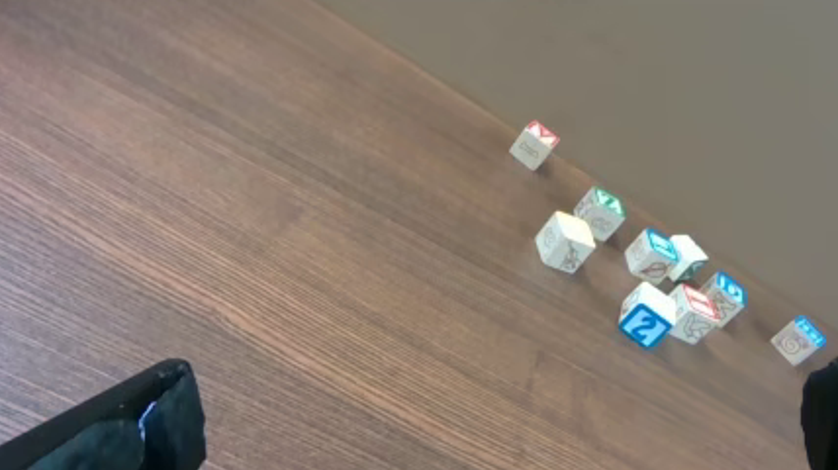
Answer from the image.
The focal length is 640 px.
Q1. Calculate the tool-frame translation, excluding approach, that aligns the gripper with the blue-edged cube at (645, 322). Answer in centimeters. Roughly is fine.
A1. right by 9 cm, down by 23 cm

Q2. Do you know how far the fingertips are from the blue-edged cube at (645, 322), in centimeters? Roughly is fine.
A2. around 38 cm

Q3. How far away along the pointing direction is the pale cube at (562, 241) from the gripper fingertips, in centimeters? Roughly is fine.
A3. around 32 cm

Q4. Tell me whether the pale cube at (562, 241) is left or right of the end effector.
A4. right

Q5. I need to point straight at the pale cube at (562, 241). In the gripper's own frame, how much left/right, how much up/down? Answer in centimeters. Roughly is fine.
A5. right by 4 cm, down by 18 cm

